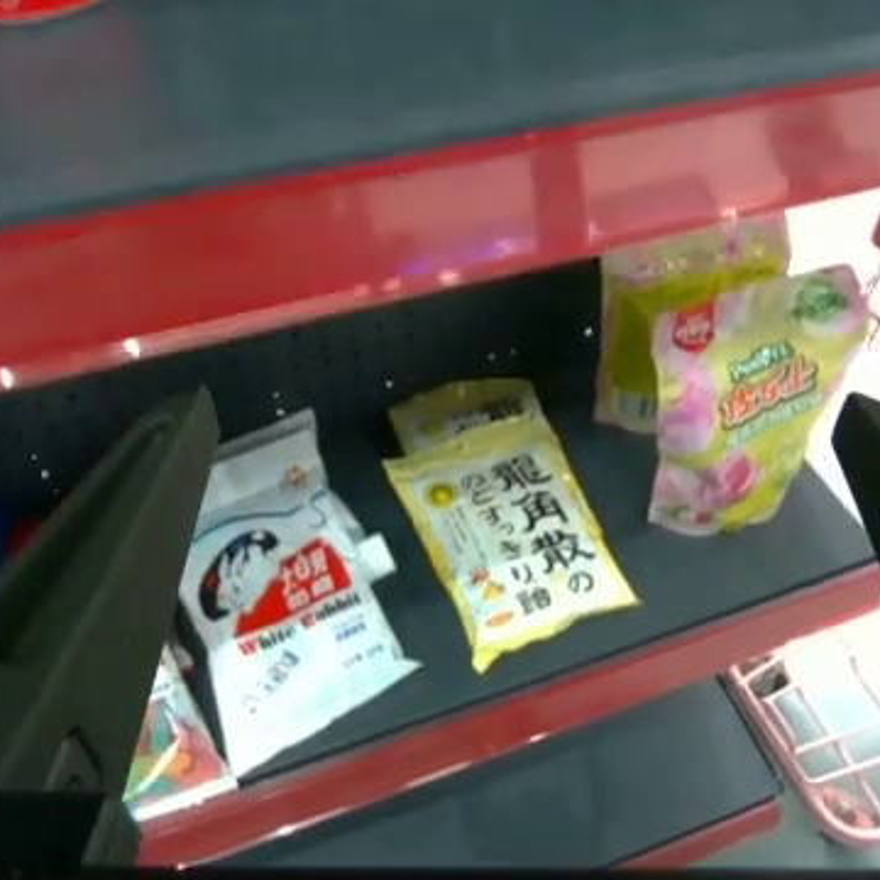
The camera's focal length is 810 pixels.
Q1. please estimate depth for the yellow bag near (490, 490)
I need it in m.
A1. 0.634 meters.

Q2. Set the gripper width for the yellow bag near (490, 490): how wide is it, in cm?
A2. 13.0 centimeters.

